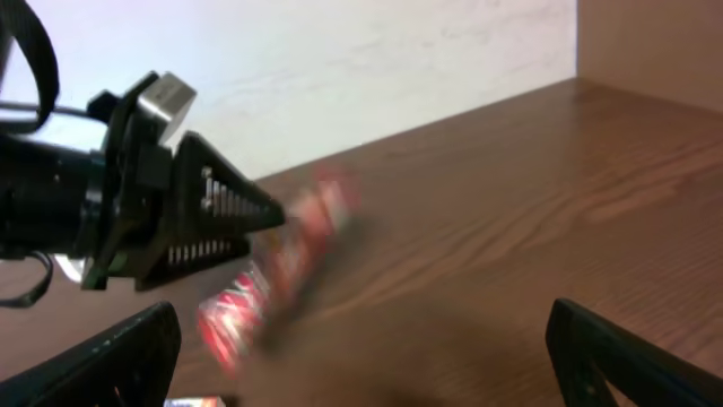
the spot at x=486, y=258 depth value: 33 centimetres
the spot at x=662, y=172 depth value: 37 centimetres
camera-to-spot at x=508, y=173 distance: 44 centimetres
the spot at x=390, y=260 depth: 36 centimetres
